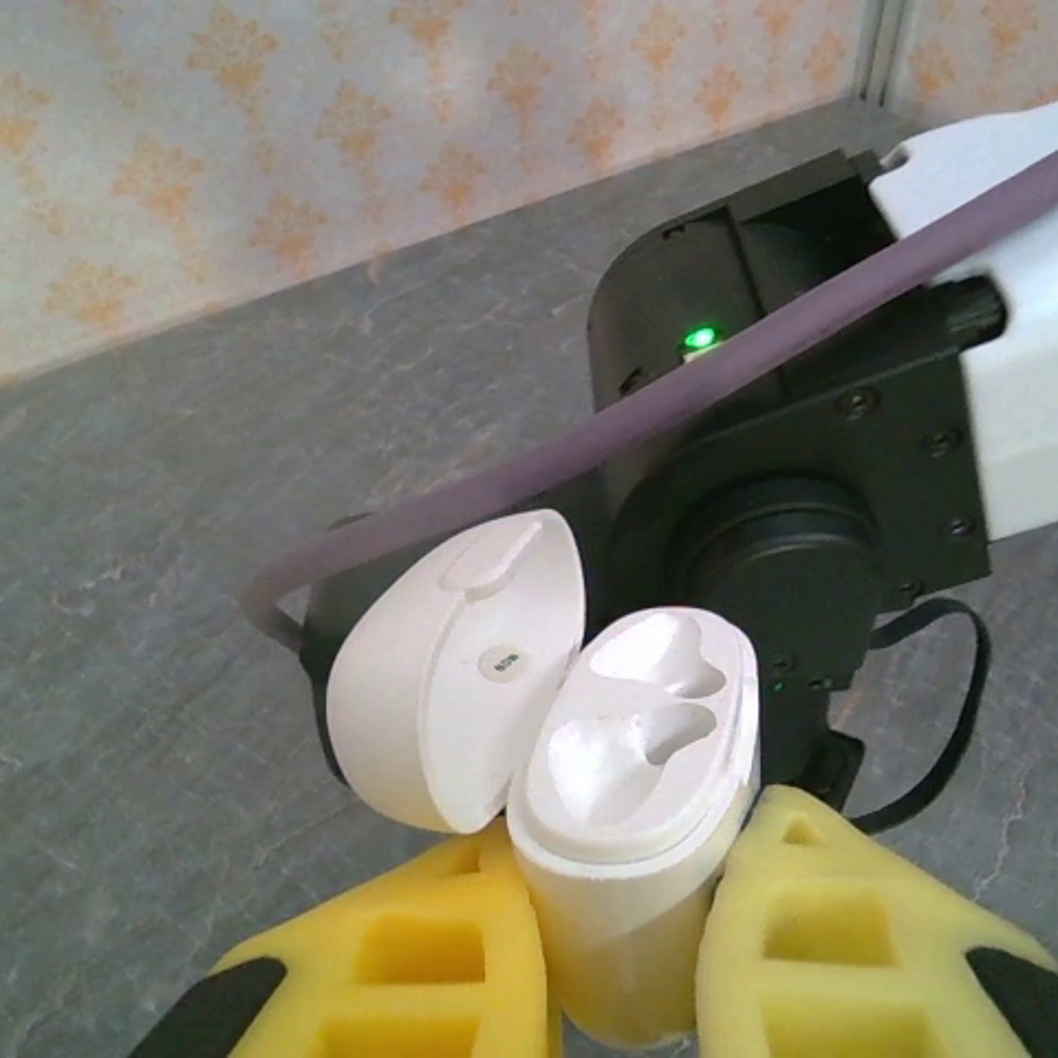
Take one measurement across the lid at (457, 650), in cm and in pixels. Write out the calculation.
Actual size ≈ 3.4 cm
Edge pixels: (383, 814), (520, 515)
Apparent size = √((520 − 383)² + (814 − 515)²) = 329 px
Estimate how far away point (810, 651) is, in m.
0.15
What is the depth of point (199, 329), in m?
0.63
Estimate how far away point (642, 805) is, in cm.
7.4
